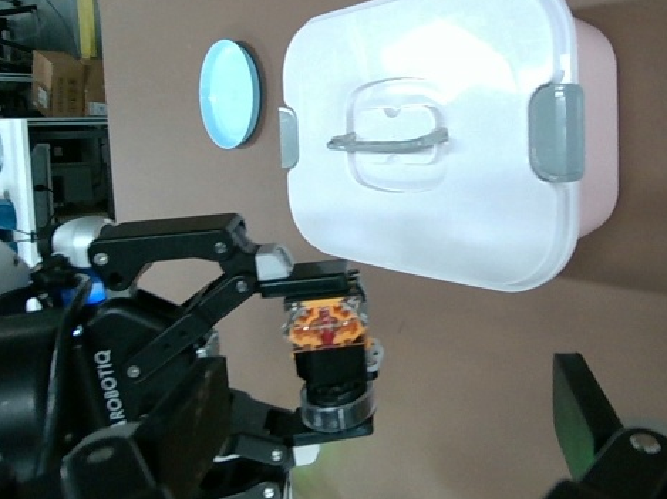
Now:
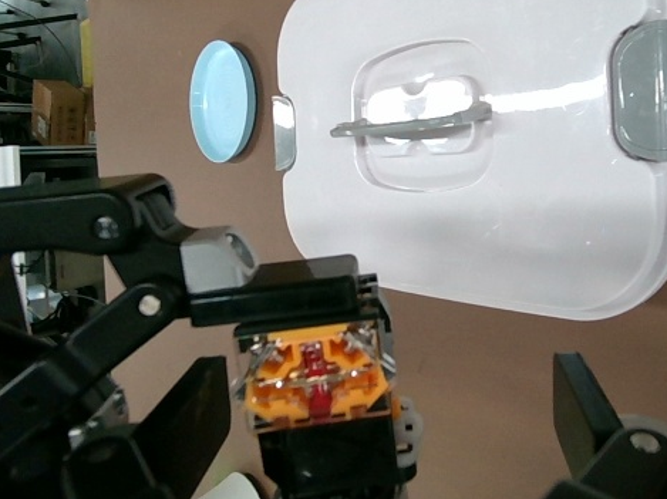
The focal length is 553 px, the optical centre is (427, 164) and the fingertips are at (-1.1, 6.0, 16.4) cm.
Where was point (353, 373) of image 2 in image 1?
[345, 323]
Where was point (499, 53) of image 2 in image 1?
[454, 93]
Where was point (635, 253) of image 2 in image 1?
[542, 246]
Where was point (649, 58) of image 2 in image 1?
[554, 110]
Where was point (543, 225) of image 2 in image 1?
[482, 222]
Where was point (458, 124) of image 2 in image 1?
[423, 145]
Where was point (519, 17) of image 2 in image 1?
[468, 68]
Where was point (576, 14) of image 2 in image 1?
[507, 71]
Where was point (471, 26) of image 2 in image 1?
[433, 70]
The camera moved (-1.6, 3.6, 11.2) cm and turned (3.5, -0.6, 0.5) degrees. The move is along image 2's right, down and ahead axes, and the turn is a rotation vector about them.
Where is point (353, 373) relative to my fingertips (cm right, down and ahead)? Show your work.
Match in image 1: (345, 323)
Lens distortion: small, but the shift is too small to rely on once the turn is undone
Depth ~ 12.6 cm
Right of the camera = (x - centre x) * depth / focal length = (353 - 427) * 12.6 / 553 = -1.7 cm
Down from the camera = (y - centre y) * depth / focal length = (373 - 164) * 12.6 / 553 = 4.8 cm
Offset = (right, down, depth) - fingertips = (-1.7, 4.8, 12.6) - (-1.1, 6.0, 16.4) = (-0.6, -1.2, -3.8) cm
Between the fingers? maybe
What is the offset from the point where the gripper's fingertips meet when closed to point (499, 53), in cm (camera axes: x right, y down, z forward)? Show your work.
Match in image 1: (454, 93)
Lens distortion: small
With the camera's turn undone = (454, 93) rotated by (-3.5, 0.6, -0.5) degrees = (459, 127)
Disparity in y = 127 - 53 = 74 px
Pixels from centre = 127 - 164 = -37 px
Depth = (focal length * move down - pixels from centre * move ahead) / disparity = (553 * 3.6 - (-37) * 11.2) / 74 = (1990.8 - (-414.4)) / 74 = 2405.2 / 74 = 32.5 cm
Right of the camera = (x - centre x) * depth / focal length = (499 - 427) * 32.5 / 553 = 4.2 cm
Down from the camera = (y - centre y) * depth / focal length = (53 - 164) * 32.5 / 553 = -6.5 cm
Offset = (right, down, depth) - fingertips = (4.2, -6.5, 32.5) - (-1.1, 6.0, 16.4) = (5.3, -12.5, 16.1) cm
Between the fingers? no
